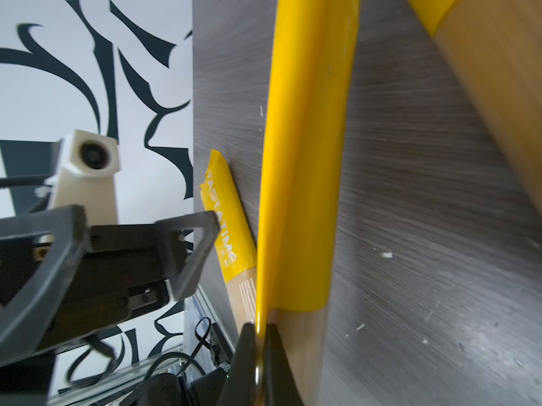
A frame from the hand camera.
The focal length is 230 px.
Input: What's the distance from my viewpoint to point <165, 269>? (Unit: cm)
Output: 19.2 cm
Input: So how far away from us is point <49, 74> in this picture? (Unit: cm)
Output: 36.1 cm
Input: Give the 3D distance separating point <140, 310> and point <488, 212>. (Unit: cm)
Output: 23.4 cm
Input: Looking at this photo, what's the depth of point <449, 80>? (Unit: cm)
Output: 11.1 cm
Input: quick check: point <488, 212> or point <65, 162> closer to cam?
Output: Point <488, 212>
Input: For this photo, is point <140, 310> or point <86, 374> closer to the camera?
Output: Point <140, 310>
